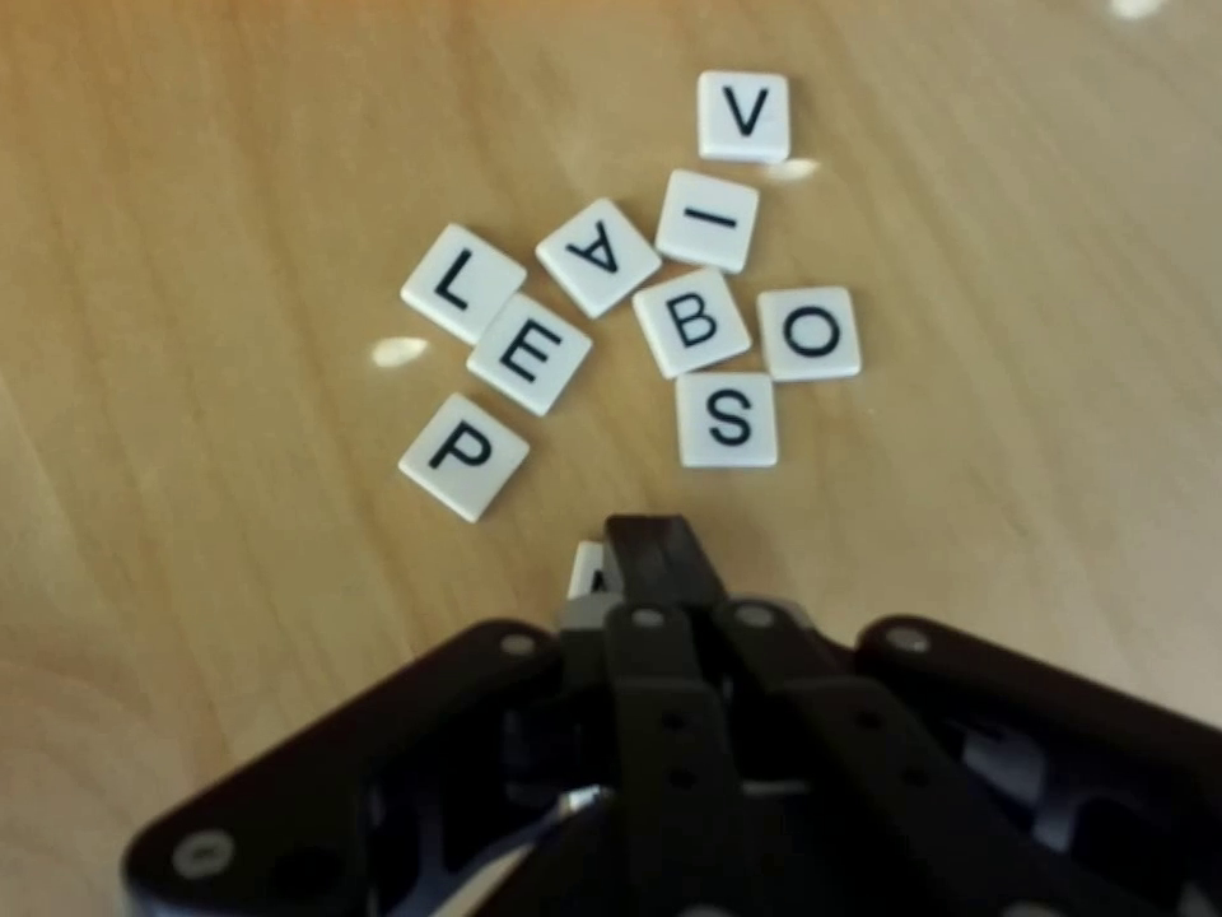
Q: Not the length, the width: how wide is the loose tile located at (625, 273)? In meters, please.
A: 0.020
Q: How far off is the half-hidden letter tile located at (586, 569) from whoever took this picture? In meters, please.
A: 0.179
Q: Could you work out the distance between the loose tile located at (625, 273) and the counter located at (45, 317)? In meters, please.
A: 0.115
